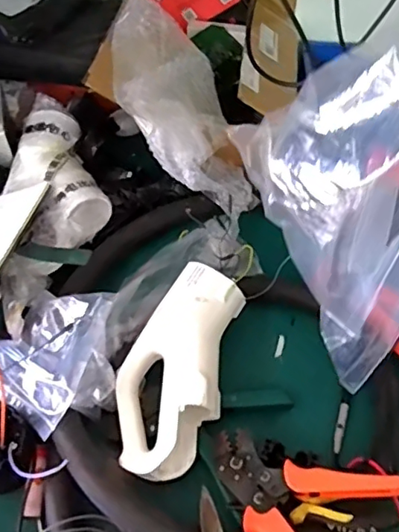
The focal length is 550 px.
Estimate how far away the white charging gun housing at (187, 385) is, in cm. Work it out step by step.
Edges: (233, 280), (125, 470)
Physical span ≈ 23.8 cm
Apparent span = √((233 − 125)² + (470 − 280)²) = 219 px
Depth = focal length × physical span / apparent span = 550 × 23.8 / 219 = 59.8 cm
